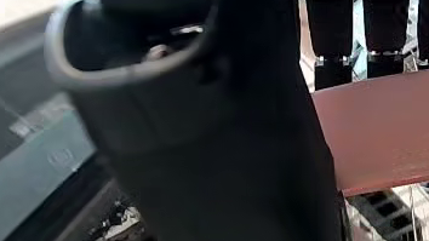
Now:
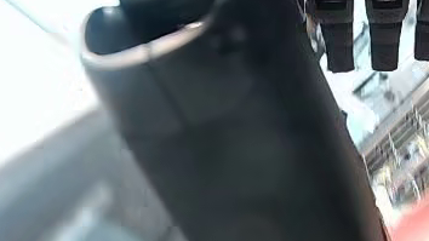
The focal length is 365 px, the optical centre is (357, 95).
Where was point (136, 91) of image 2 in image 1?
on the gripper
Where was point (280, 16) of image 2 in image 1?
on the gripper
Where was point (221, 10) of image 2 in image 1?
on the gripper
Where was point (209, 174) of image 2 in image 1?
on the gripper
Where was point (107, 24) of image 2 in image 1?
on the gripper
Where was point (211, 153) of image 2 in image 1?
on the gripper
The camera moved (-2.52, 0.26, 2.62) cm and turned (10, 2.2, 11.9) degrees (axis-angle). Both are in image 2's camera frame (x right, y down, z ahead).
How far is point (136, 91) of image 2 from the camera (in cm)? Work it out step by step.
Same point in image 1: it moves with the camera, so can't triangulate
Depth by eye ≈ 4.9 cm
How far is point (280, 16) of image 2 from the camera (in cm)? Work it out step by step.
Same point in image 1: it moves with the camera, so can't triangulate
Depth by eye ≈ 5.5 cm
